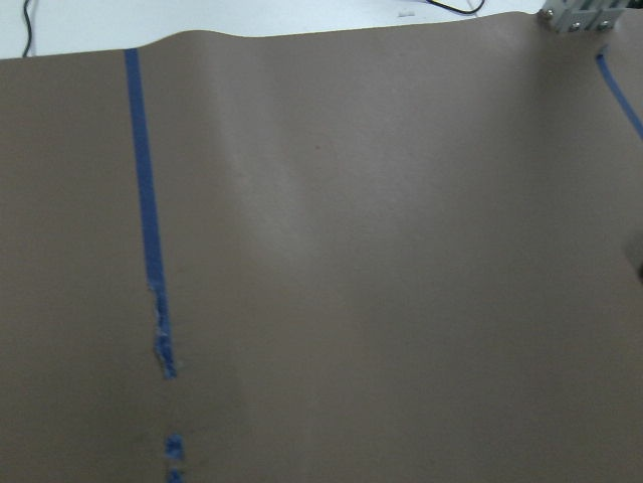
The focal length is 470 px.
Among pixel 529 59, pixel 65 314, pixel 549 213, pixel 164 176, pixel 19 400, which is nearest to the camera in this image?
pixel 19 400

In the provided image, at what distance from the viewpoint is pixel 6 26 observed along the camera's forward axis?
48.9cm

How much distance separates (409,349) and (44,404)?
0.20m

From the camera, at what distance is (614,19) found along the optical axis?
436 millimetres

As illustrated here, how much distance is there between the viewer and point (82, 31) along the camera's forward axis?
0.50 m

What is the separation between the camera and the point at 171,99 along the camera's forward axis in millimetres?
345

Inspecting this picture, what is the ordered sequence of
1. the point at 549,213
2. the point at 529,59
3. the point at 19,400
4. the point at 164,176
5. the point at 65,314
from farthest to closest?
the point at 529,59, the point at 549,213, the point at 164,176, the point at 65,314, the point at 19,400

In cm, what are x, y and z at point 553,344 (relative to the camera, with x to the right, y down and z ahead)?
(14.8, 6.4, 29.8)

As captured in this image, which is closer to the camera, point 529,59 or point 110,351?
point 110,351

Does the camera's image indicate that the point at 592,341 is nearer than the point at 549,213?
Yes

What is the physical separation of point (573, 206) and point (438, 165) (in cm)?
10.5

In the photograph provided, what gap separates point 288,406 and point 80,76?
0.915 feet

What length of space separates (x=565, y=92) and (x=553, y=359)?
0.24 meters

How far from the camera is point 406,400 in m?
0.27

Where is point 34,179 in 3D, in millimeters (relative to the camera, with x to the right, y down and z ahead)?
(-186, -42, 303)

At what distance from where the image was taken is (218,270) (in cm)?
29.1

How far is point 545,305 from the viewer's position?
310 mm

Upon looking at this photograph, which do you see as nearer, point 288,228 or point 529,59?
point 288,228

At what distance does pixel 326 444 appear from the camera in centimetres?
25.5

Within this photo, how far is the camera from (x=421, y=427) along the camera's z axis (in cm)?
26.6

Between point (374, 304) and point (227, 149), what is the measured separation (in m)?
0.15

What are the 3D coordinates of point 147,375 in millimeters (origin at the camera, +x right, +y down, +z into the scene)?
(-97, 73, 259)

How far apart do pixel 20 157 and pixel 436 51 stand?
33.1 centimetres
